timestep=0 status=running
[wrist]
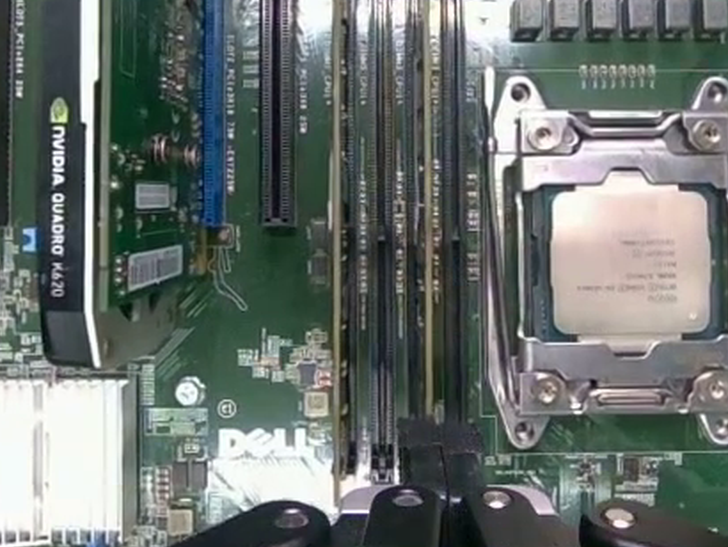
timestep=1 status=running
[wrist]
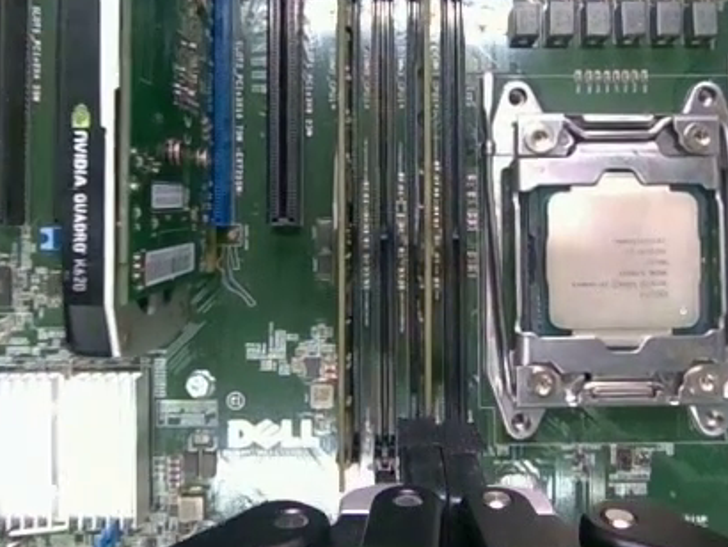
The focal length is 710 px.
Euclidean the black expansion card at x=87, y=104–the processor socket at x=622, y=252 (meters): 0.143
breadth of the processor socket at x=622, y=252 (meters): 0.044
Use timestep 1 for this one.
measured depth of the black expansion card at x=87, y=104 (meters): 0.137
